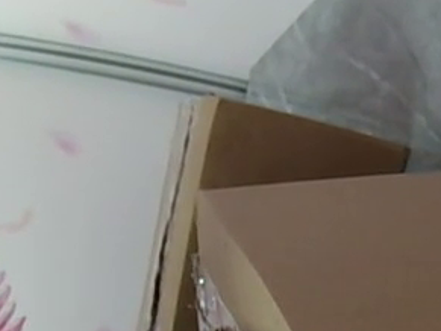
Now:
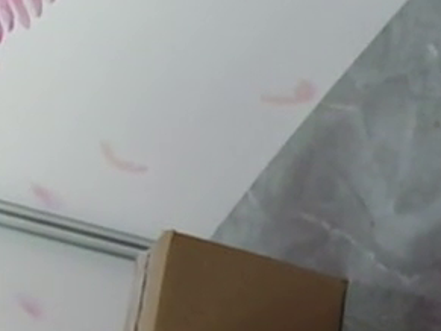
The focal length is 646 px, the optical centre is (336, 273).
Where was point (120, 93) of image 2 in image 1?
out of view
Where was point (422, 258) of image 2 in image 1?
out of view
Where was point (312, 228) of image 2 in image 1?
[361, 77]
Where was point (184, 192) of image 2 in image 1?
[225, 23]
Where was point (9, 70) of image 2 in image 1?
out of view
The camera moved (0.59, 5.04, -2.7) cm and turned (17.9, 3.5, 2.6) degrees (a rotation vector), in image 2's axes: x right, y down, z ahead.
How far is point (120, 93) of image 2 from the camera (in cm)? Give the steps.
In image 1: out of view, so can't triangulate
Estimated depth ≈ 70.6 cm
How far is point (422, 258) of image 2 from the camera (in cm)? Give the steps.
In image 1: out of view, so can't triangulate
Estimated depth ≈ 47.0 cm
